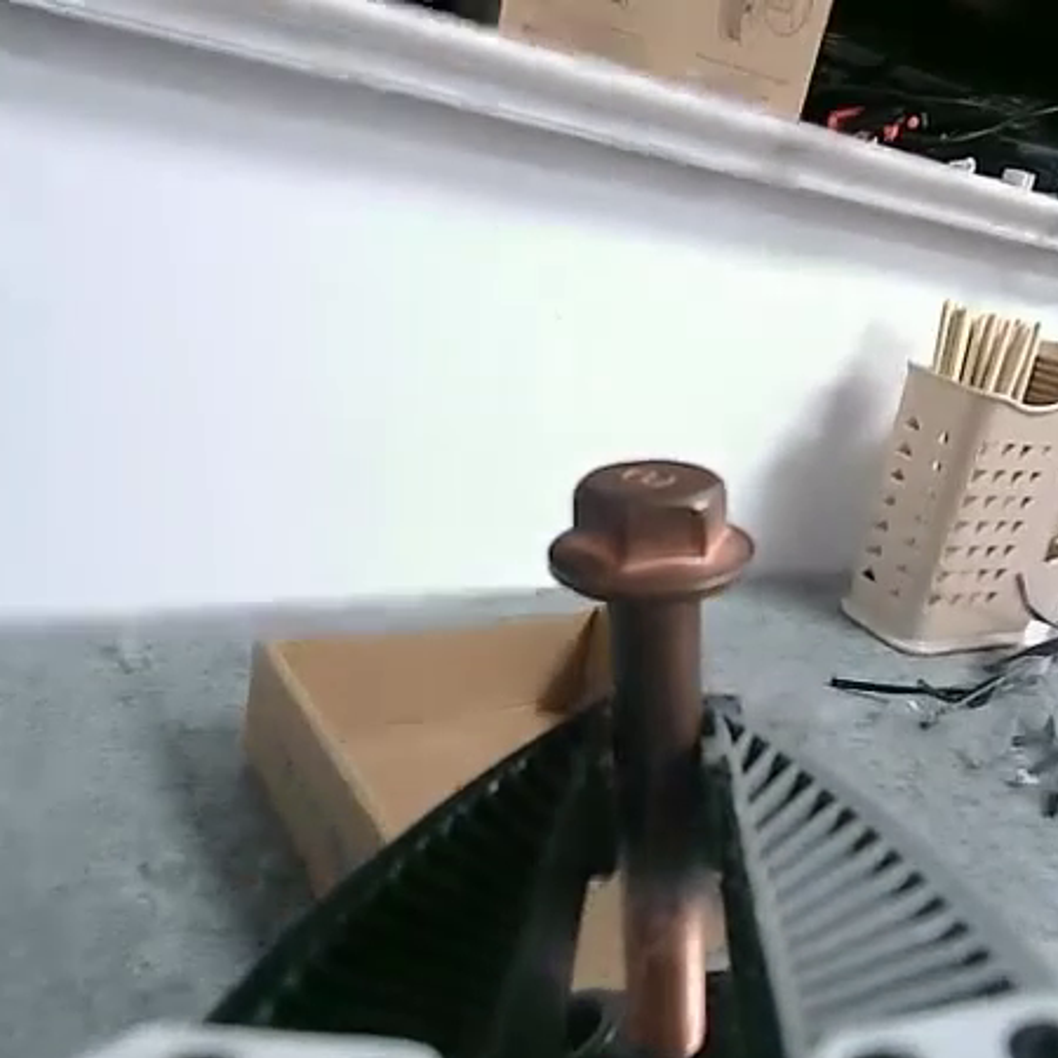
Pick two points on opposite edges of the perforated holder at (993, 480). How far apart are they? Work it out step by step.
Real span ≈ 16.0 cm
Edge pixels: (951, 650), (1018, 406)
Span in the image = √((1018 - 951)² + (650 - 406)²) = 253 px
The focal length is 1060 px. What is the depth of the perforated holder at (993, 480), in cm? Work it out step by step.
Distance from the camera = focal length · real span / span in the image = 1060 · 16.0 / 253 = 67.0 cm
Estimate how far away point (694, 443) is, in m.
0.626
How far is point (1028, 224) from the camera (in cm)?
71.1
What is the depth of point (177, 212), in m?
0.418
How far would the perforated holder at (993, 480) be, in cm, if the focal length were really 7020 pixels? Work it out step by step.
Distance from the camera = focal length · real span / span in the image = 7020 · 16.0 / 253 = 444.0 cm
